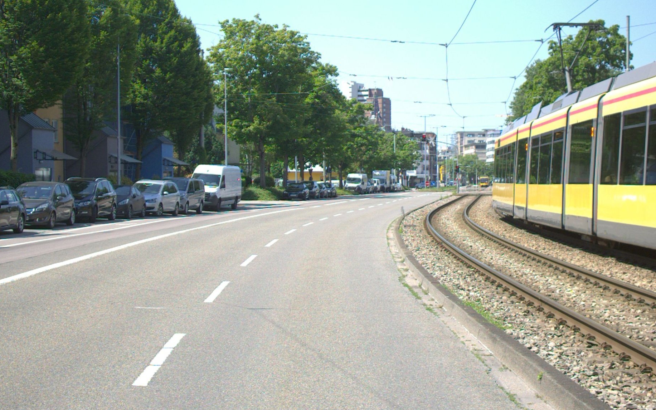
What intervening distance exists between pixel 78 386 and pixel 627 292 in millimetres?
9667

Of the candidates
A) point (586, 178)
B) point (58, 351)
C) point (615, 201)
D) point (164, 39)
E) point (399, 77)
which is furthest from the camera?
point (164, 39)

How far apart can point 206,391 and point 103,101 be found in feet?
182

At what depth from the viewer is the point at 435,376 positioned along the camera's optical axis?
31.9 feet

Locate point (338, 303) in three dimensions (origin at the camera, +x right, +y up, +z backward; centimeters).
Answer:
(12, -120, -1497)

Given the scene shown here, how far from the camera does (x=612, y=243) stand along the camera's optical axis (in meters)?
25.2

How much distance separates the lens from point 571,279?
63.0 feet

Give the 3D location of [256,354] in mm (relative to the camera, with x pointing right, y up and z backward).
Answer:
(-629, -1310, -10827)

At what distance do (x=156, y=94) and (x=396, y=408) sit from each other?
65.6 metres

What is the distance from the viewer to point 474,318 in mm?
13125

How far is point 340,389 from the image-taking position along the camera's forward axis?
29.7ft

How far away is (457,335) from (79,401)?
4.88 meters

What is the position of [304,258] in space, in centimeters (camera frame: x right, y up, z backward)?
(-44, -101, -2308)

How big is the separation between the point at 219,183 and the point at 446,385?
61.9 meters

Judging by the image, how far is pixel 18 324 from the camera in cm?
1247

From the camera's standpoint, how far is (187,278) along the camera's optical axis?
1817 centimetres

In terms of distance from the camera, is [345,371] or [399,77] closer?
[345,371]

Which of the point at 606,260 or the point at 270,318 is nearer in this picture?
the point at 270,318

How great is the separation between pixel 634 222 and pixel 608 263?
123 centimetres

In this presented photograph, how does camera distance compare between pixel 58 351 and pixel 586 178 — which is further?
pixel 586 178

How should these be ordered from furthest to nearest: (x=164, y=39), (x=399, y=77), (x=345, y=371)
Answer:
(x=164, y=39) → (x=399, y=77) → (x=345, y=371)

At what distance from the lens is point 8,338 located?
11.4 m

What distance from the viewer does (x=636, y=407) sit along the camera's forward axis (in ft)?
26.5
